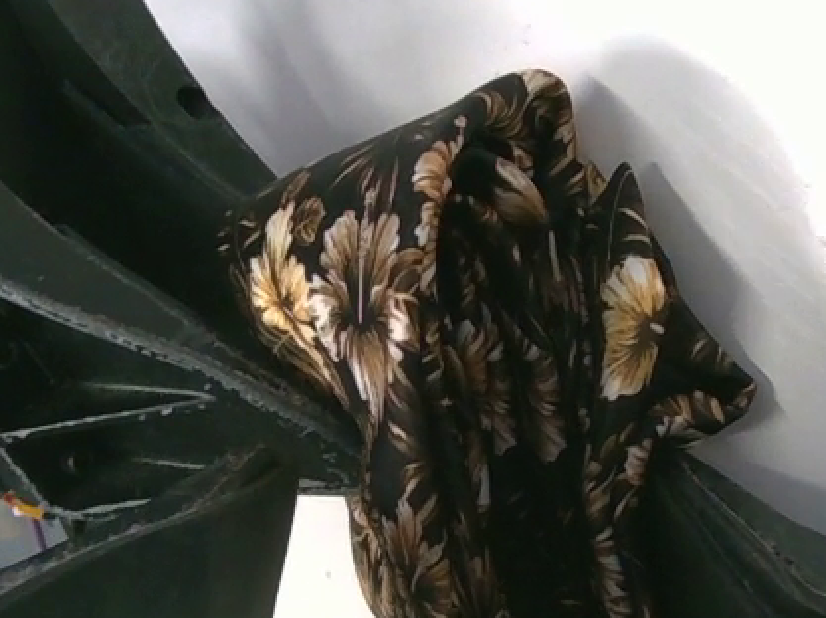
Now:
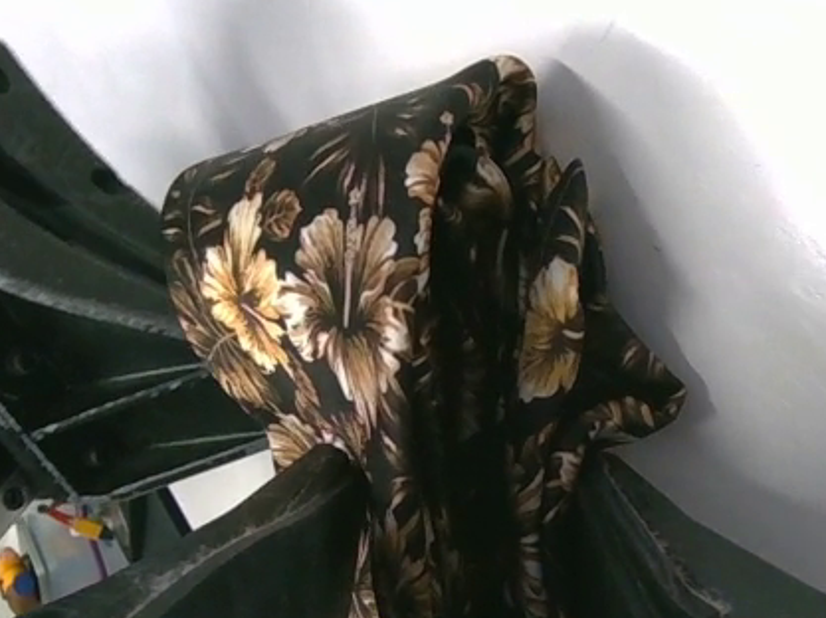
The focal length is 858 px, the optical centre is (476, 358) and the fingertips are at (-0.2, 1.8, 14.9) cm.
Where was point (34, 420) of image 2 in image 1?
[3, 422]
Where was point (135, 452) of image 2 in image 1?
[120, 461]
